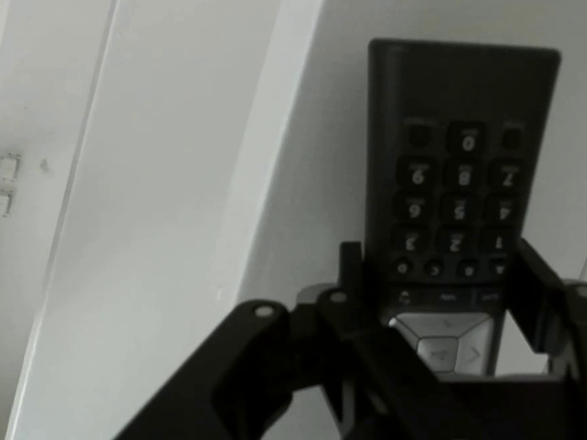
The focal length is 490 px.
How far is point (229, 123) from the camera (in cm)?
43.3
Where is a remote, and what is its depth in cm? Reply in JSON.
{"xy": [459, 93], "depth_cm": 12.1}
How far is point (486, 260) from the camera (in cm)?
13.7
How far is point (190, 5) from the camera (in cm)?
38.9
